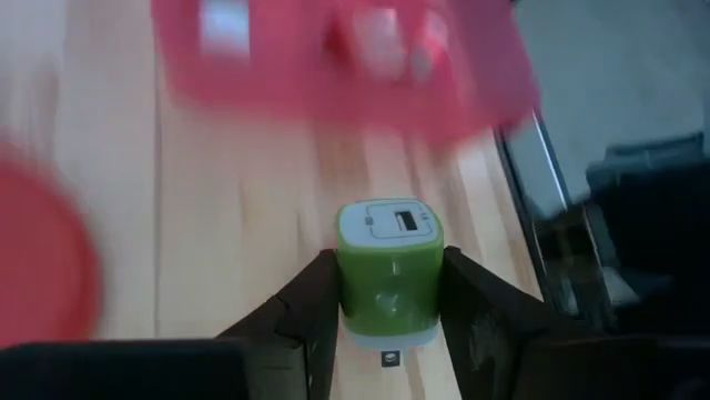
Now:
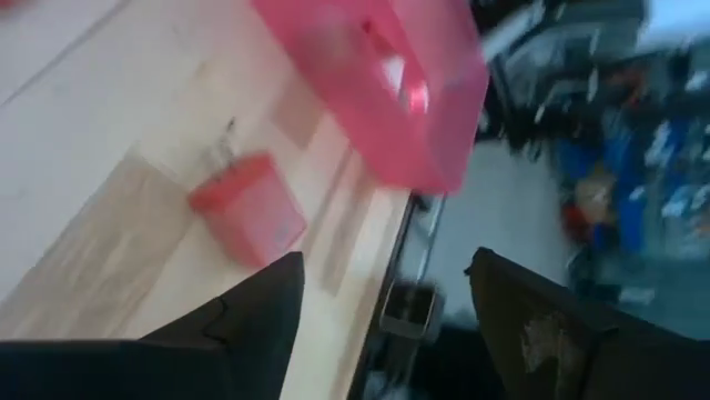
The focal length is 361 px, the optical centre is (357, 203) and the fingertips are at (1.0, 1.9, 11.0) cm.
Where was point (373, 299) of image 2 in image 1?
[527, 263]
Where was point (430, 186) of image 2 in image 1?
[508, 117]
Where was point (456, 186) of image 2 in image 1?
[536, 98]
